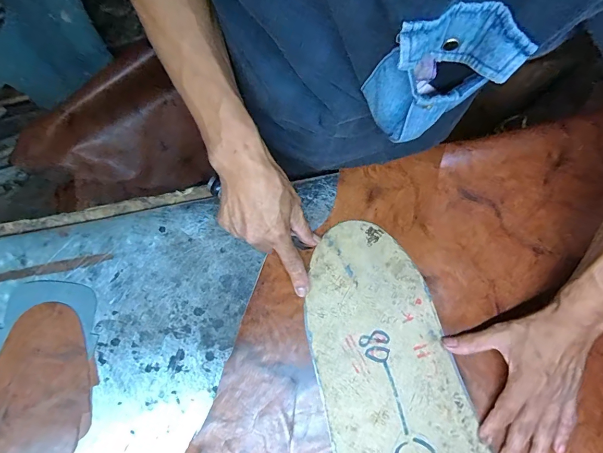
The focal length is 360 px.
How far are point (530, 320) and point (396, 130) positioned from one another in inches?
9.88

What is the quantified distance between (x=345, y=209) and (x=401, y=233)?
0.246 feet

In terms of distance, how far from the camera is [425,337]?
40.6 cm

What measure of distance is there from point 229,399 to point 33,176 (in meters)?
1.47

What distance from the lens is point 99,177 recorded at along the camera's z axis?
1.35 m

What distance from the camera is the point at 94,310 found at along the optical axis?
1.296 ft

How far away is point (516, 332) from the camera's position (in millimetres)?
376

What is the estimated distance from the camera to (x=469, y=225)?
445mm

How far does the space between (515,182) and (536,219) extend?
0.172 feet

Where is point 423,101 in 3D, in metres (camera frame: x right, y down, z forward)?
(0.082, -0.084, 0.248)

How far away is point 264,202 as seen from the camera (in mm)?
361

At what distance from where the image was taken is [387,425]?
1.227 ft

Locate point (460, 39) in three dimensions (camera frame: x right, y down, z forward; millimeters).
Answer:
(102, -119, 239)

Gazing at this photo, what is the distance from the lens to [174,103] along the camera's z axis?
133.6cm

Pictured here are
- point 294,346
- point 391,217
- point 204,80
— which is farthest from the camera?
point 391,217

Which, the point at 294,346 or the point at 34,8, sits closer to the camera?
the point at 294,346

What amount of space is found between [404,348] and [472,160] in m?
0.25

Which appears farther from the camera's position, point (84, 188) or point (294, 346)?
point (84, 188)

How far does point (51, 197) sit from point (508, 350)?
5.243 feet

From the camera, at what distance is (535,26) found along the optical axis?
0.671ft

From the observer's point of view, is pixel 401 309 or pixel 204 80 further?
pixel 401 309

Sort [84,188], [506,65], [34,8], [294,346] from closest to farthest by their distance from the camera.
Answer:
[506,65] → [294,346] → [34,8] → [84,188]

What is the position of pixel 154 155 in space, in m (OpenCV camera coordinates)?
(-0.569, -0.270, 1.380)
